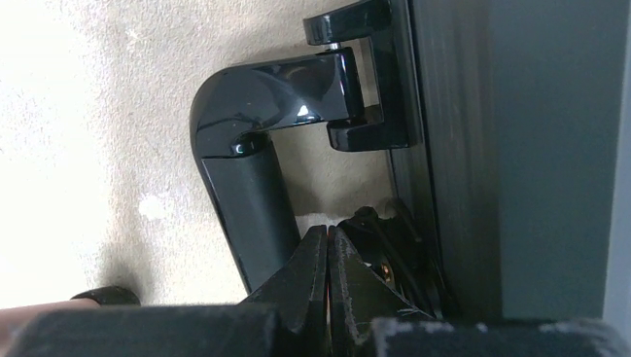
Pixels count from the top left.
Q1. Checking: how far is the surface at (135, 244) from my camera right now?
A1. Looking through the camera, the surface at (135, 244) is about 6.3 in away.

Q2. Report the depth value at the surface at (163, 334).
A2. The distance between the lens and the surface at (163, 334) is 1.3 in.

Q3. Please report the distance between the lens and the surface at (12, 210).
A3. From the viewpoint of this photo, the surface at (12, 210) is 5.8 in away.

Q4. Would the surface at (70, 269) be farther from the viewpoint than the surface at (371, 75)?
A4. yep

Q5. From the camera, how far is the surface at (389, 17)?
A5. The image puts the surface at (389, 17) at a depth of 3.7 in.

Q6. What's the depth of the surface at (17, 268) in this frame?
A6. Measured from the camera, the surface at (17, 268) is 6.2 in away.

